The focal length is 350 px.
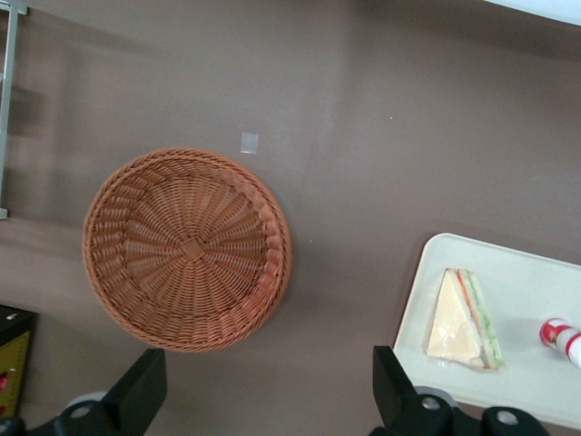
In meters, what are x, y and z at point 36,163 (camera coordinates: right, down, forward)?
(-0.395, -0.091, 0.538)

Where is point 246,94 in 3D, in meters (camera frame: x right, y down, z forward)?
(-0.070, -0.193, 0.528)

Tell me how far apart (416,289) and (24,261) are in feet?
2.05

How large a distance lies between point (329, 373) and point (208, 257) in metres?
0.28

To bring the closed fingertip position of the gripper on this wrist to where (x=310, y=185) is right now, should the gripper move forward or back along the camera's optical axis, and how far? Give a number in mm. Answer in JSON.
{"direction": "forward", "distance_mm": 380}

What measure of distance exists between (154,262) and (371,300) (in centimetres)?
34.7

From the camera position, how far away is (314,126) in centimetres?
53.4

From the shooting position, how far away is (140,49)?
0.52 metres

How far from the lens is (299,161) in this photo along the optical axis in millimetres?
539

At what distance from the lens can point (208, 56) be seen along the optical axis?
0.52 m

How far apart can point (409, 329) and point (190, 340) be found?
345 millimetres

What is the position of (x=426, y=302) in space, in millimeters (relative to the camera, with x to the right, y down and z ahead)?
(213, 127, 562)

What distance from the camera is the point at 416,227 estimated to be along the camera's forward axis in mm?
551

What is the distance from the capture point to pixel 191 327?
1.770 feet

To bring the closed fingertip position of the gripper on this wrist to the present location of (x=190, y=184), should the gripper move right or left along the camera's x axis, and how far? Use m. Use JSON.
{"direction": "left", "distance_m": 0.143}

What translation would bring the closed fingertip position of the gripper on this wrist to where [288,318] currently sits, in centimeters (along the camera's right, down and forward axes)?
(0.4, 10.1, 40.4)

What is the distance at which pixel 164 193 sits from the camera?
53.0cm

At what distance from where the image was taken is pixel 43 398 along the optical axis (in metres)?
0.58

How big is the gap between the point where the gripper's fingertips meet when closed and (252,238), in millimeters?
379

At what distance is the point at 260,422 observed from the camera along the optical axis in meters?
0.59

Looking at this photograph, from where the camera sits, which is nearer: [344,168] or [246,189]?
[246,189]

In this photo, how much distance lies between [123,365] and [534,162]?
2.407ft

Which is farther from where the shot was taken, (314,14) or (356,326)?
(356,326)

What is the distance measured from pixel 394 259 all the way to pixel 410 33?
0.34 metres
